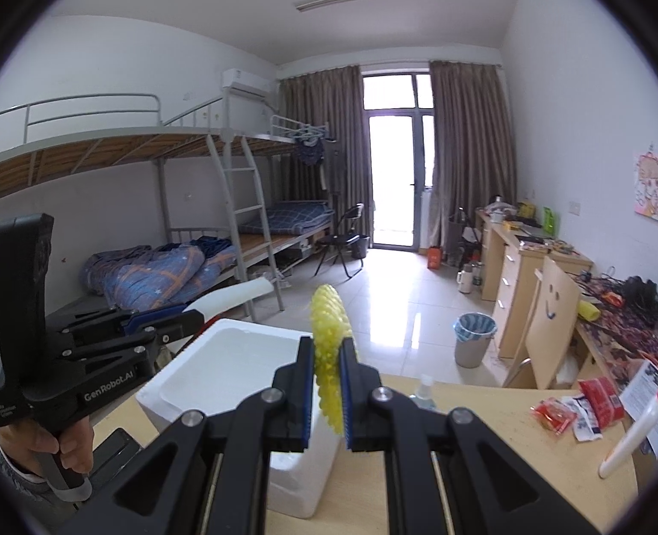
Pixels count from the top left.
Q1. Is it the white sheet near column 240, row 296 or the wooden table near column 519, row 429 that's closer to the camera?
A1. white sheet

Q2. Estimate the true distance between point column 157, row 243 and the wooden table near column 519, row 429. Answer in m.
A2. 2.767

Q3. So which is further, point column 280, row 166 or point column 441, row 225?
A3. point column 280, row 166

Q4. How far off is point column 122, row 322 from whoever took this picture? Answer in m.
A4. 0.150

